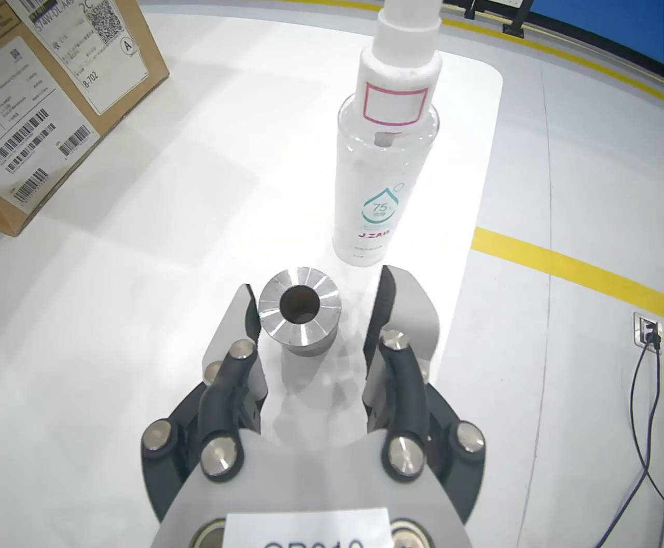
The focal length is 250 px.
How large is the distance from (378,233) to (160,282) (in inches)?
6.07

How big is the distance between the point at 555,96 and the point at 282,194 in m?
1.767

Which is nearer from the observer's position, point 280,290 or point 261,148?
point 280,290

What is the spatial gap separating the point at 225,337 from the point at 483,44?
2088 mm

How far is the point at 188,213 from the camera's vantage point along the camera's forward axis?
0.197 m

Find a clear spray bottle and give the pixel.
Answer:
(381, 171)

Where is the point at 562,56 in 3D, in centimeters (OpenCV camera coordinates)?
(143.0, -129.3, 130.9)

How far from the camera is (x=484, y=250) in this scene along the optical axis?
2.806ft

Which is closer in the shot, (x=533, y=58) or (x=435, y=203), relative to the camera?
(x=435, y=203)

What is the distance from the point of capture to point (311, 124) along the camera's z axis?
0.230m

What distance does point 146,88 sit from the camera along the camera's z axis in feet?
0.822

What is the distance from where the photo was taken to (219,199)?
0.201m

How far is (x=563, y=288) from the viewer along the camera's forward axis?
2.605 ft

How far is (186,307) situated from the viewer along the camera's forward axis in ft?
0.556

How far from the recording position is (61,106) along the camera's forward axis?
0.622 feet

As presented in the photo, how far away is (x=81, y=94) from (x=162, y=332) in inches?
8.98

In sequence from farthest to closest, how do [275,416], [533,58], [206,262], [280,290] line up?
[533,58] > [206,262] > [275,416] > [280,290]

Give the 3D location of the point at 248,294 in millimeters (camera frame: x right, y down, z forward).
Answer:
(-33, 11, 108)
